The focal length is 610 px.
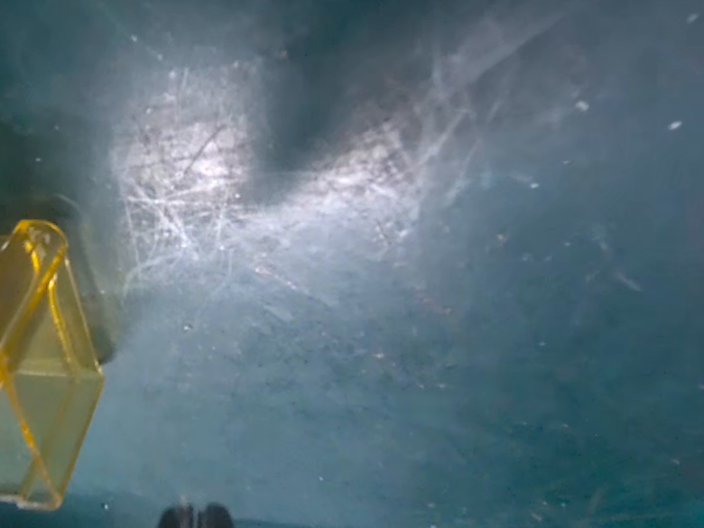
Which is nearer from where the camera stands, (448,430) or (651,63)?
(651,63)

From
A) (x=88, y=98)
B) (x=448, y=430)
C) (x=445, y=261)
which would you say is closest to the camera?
(x=88, y=98)

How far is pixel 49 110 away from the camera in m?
0.107

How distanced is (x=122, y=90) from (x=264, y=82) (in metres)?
0.027

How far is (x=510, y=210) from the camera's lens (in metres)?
0.125

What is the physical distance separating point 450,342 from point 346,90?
0.059m

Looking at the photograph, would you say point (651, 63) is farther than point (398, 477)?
No

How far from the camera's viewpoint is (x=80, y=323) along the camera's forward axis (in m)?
0.137

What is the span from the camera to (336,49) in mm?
104

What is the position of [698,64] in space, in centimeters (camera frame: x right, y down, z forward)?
(5.0, -2.9, 11.1)

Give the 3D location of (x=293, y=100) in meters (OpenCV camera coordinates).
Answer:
(-0.011, -0.027, 0.109)

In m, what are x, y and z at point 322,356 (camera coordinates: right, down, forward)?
(-0.008, 0.020, 0.146)

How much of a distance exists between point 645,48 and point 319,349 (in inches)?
3.15

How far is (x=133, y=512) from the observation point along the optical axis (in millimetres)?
183

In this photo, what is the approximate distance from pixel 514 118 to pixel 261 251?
0.169ft

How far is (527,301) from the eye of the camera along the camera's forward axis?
0.137 m

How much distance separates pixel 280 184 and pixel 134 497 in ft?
0.370

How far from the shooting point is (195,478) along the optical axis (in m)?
0.173

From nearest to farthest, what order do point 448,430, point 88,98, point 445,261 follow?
point 88,98 < point 445,261 < point 448,430

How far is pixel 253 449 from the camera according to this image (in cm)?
16.5

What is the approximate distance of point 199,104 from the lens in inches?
4.27

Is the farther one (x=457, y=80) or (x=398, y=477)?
(x=398, y=477)
